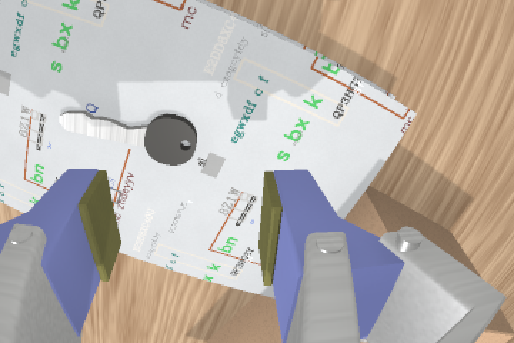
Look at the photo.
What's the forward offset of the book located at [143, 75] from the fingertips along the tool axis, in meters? Approximately 0.043 meters.
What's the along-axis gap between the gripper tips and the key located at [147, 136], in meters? Approximately 0.040 meters.
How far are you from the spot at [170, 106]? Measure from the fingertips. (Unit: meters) Approximately 0.046 meters.
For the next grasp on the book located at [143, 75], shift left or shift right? Left.
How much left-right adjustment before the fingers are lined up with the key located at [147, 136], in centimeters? 1.7 centimeters left.
